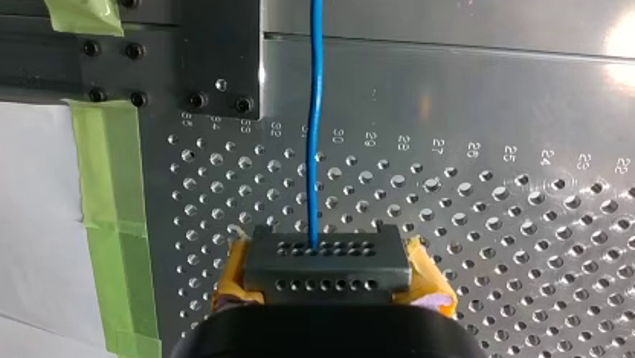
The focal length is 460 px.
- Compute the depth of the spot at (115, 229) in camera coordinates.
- 34.1 cm
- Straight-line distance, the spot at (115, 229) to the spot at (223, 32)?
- 17.0 cm
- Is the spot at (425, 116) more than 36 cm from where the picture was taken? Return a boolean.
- false
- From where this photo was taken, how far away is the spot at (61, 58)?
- 31.1 cm
